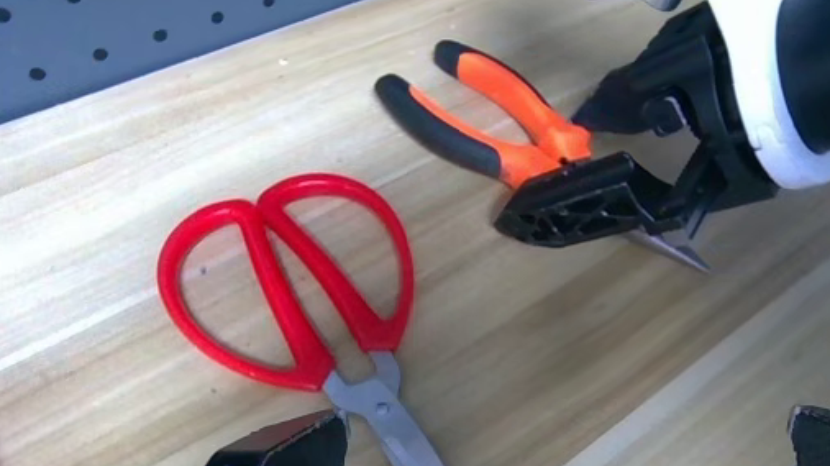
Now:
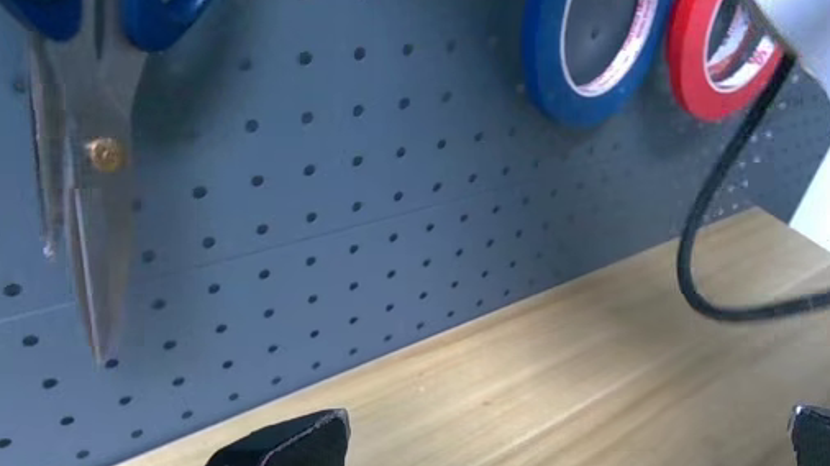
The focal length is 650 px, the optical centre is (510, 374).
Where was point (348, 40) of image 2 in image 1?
out of view
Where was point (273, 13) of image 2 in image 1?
out of view
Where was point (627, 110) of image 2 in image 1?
out of view
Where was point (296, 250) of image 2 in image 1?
out of view
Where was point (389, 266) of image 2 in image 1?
out of view
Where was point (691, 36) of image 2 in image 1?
out of view
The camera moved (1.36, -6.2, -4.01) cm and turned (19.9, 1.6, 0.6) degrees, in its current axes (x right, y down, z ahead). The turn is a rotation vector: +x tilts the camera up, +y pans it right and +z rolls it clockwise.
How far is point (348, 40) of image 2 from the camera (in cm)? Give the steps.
Match in image 1: out of view, so can't triangulate
Depth by eye ≈ 25.9 cm
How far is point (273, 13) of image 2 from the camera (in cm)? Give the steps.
Match in image 1: out of view, so can't triangulate
Depth by eye ≈ 23.3 cm
